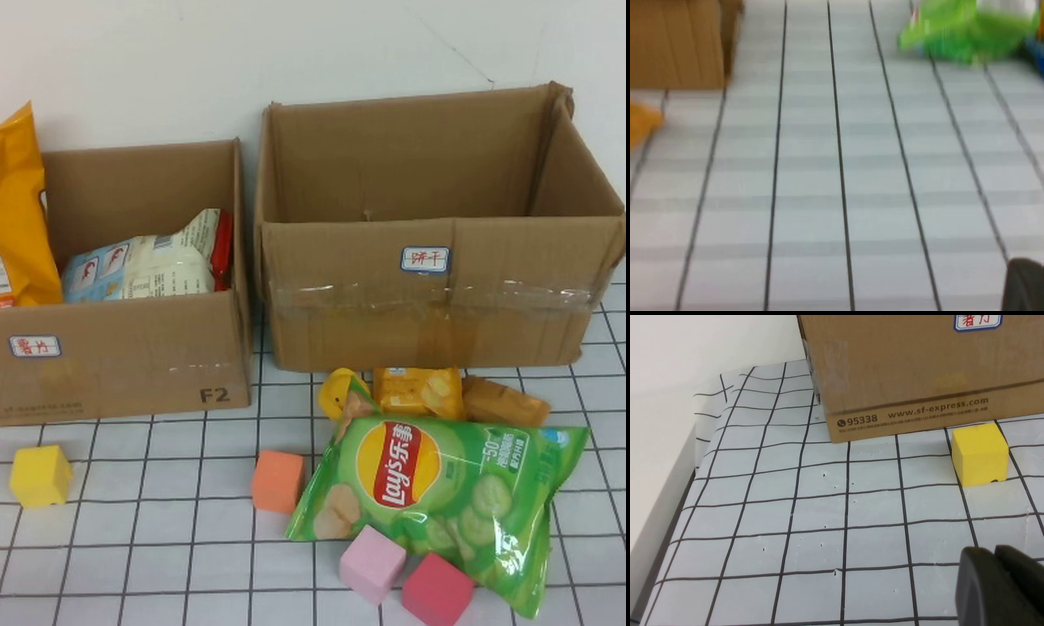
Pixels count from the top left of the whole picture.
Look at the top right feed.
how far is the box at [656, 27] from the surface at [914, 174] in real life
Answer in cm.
22.2 cm.

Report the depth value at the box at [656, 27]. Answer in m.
0.380 m.

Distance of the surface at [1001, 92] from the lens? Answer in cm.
44.4 cm.

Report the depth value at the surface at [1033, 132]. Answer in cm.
40.1 cm.

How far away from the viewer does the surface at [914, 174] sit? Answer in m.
0.359 m.

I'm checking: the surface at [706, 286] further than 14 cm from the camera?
Yep.

